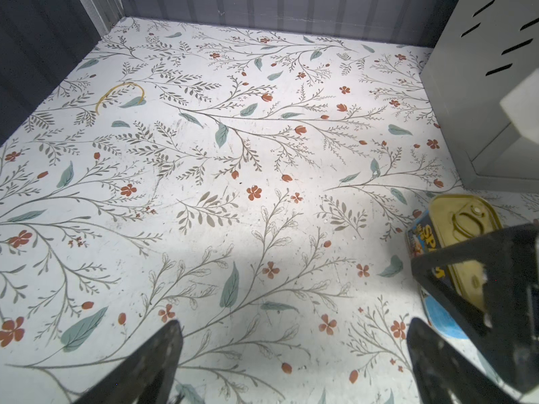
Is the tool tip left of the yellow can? yes
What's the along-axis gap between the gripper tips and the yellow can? 0.095m
